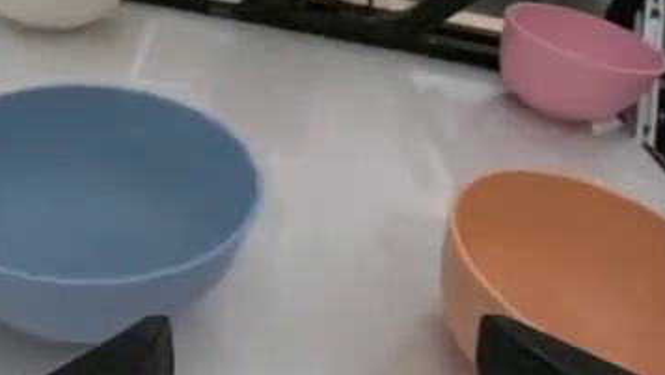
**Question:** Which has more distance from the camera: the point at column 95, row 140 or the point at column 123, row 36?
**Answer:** The point at column 123, row 36.

